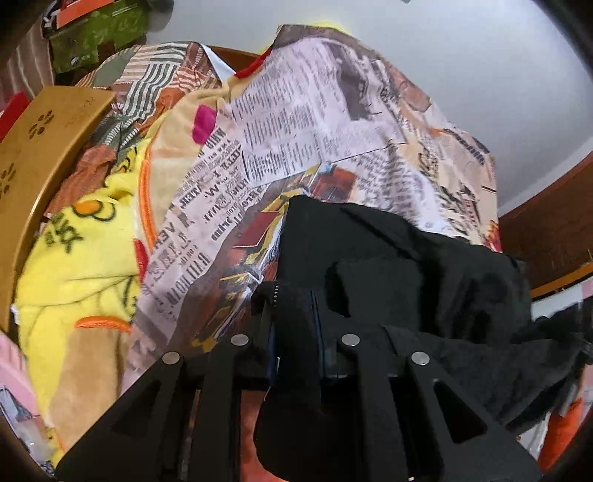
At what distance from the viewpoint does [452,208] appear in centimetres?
29.2

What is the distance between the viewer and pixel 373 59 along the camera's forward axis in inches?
13.28

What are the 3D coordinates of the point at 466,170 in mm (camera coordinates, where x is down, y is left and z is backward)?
(-169, -419, -437)

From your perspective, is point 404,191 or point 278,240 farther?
point 404,191

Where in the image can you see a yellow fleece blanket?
(82, 260)

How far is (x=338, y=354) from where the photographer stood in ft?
0.235

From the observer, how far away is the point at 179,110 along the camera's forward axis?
26.3 cm

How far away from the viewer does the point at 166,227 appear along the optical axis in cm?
21.0

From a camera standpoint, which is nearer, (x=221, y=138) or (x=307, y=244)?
(x=307, y=244)

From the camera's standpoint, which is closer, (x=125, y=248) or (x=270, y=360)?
(x=270, y=360)

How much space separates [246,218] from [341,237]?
0.104m

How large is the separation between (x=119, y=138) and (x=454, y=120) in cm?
160.4

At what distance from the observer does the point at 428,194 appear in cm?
28.0

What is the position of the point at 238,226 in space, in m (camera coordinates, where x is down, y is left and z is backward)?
(-0.013, 0.064, -0.238)

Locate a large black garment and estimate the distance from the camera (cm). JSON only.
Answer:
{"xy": [426, 260], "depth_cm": 21.9}

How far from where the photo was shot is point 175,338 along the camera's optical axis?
0.189 meters

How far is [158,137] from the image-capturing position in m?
0.244

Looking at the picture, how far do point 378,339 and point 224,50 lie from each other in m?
0.693

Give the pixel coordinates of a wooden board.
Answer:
(48, 148)

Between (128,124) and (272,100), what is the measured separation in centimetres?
35.0
